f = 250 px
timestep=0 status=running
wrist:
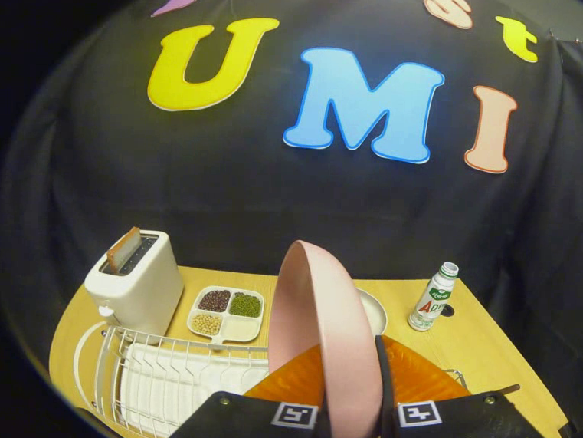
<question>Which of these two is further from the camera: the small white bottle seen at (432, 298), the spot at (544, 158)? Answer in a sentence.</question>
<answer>It's the spot at (544, 158).</answer>
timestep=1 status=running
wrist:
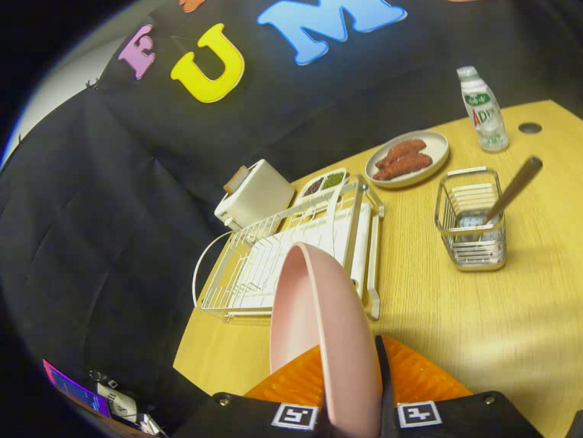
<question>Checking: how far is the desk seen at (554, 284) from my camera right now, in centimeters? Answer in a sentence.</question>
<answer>Its depth is about 14.2 cm.</answer>
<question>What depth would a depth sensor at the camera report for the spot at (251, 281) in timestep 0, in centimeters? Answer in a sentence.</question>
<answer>I'd estimate 63.2 cm.</answer>
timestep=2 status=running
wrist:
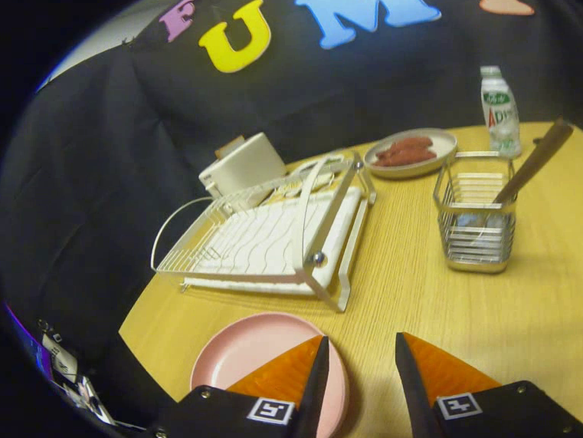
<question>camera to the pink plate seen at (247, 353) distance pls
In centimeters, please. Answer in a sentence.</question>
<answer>The camera is 26.0 cm from the pink plate seen at (247, 353).</answer>
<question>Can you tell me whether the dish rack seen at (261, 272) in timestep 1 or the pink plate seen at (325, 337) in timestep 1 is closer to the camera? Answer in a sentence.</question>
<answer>That's the pink plate.</answer>
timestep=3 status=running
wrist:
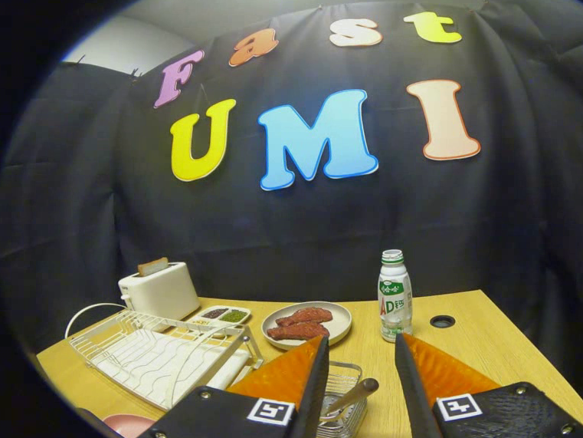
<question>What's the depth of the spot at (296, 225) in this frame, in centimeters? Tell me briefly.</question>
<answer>Maybe 69.7 cm.</answer>
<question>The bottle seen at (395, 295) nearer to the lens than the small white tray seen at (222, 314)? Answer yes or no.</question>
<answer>yes</answer>
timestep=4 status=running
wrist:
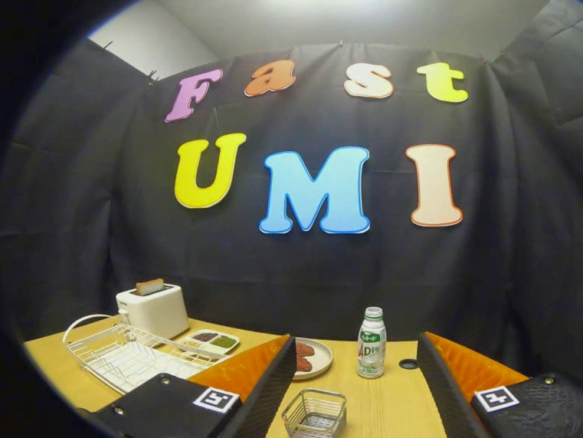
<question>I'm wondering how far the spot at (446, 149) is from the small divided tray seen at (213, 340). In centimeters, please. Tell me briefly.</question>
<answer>Roughly 97.7 cm in a straight line.</answer>
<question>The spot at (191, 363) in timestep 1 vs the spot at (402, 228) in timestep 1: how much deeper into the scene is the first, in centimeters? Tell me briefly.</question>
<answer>14.3 cm more distance.</answer>
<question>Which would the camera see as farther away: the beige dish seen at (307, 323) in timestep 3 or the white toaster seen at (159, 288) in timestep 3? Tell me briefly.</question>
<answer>Probably the white toaster.</answer>
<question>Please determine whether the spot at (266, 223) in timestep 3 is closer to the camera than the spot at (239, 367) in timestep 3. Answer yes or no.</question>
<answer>no</answer>
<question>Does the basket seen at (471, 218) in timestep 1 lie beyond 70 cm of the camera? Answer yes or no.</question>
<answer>no</answer>
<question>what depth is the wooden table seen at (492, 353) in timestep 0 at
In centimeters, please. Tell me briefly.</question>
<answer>35.1 cm.</answer>
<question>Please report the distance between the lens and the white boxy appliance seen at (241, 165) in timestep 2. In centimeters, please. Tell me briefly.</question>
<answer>About 61.2 cm from the camera.</answer>
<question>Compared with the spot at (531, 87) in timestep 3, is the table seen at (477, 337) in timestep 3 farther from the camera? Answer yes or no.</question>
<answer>no</answer>
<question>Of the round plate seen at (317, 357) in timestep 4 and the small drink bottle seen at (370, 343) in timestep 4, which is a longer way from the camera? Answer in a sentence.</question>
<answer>It would be the round plate.</answer>
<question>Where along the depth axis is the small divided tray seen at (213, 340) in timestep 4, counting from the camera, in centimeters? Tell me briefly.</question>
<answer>62.8 cm from the camera.</answer>
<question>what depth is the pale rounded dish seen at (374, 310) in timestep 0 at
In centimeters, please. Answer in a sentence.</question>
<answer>I'd say 52.0 cm.</answer>
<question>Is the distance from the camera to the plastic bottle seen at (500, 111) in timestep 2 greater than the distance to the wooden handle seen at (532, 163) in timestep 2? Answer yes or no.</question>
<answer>yes</answer>
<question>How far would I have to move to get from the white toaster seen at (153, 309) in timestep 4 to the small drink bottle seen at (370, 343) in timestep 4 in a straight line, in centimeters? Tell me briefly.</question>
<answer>Somewhere around 56.8 cm.</answer>
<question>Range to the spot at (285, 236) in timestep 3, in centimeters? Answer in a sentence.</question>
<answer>It's about 71.0 cm away.</answer>
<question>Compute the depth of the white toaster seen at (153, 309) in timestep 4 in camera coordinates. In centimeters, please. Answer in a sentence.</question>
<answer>I'd estimate 57.7 cm.</answer>
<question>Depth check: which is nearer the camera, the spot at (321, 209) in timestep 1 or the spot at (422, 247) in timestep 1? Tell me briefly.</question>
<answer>Looks like the spot at (422, 247) in timestep 1.</answer>
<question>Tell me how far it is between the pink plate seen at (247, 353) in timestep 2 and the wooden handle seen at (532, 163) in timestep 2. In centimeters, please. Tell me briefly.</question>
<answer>Estimated: 34.3 cm.</answer>
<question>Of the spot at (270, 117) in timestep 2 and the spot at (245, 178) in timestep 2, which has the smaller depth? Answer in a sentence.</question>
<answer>It's the spot at (245, 178) in timestep 2.</answer>
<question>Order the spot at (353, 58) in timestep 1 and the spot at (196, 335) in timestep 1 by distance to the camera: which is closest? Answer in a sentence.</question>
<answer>The nearer one is the spot at (353, 58) in timestep 1.</answer>
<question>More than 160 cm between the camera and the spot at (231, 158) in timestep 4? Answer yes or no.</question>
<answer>no</answer>
